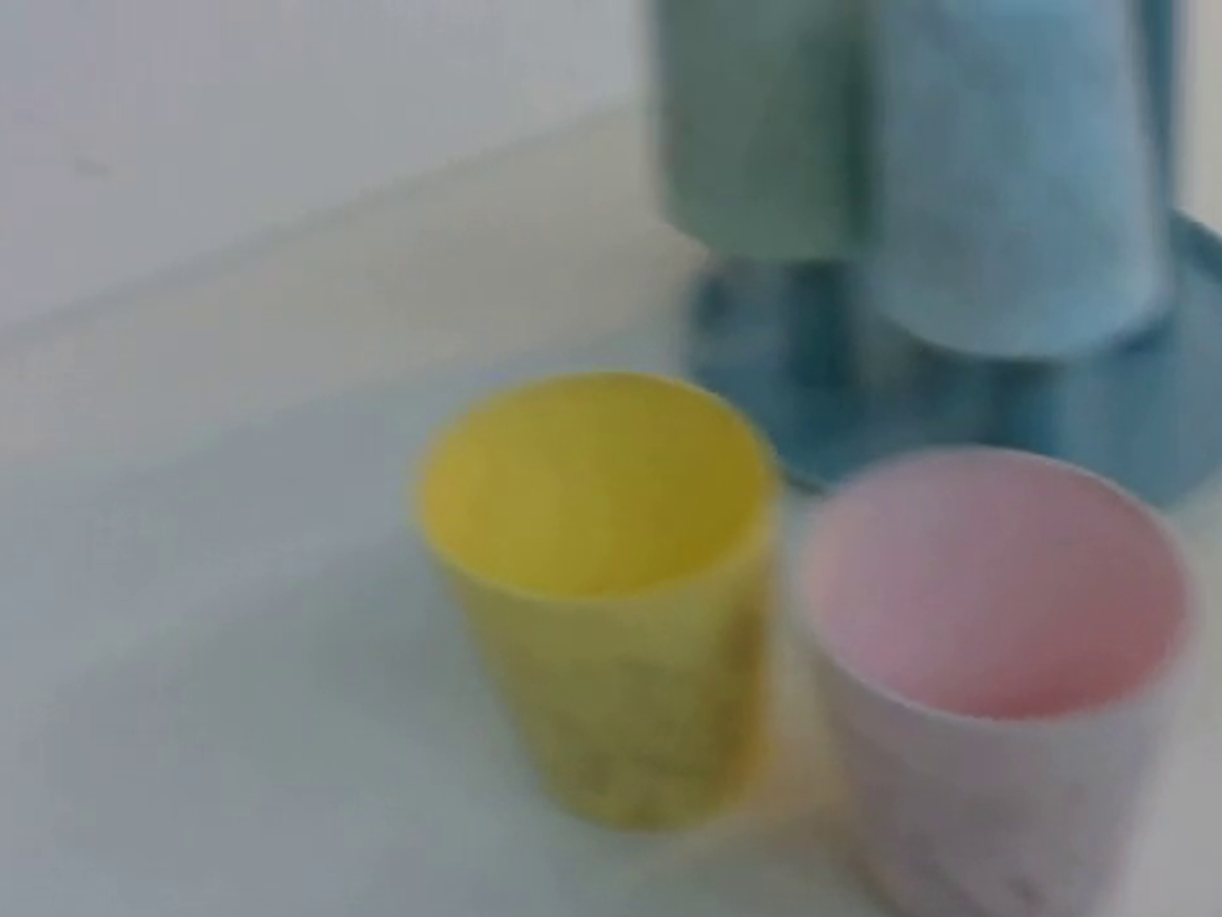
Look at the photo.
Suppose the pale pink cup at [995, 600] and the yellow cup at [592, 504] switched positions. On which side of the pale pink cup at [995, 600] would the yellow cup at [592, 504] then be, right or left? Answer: right
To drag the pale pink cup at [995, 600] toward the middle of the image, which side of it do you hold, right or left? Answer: left
